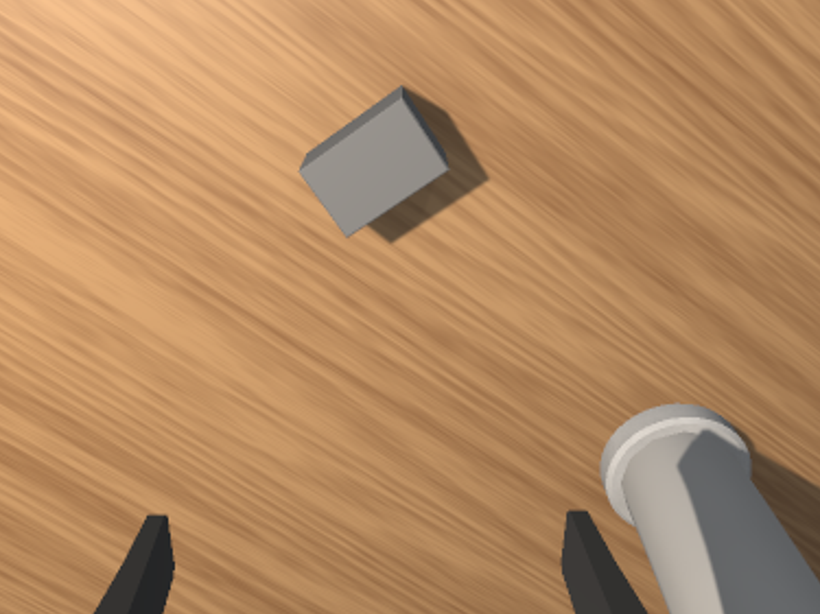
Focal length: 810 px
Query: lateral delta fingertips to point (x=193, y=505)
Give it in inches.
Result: 4.6 inches left, roughly.
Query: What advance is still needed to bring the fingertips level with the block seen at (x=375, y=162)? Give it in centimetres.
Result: Roughly 28.7 centimetres.
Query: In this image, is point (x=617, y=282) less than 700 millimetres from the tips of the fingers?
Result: Yes.
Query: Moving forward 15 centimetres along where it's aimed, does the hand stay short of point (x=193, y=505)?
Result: Yes.
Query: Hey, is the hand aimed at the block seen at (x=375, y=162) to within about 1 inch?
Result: Yes.
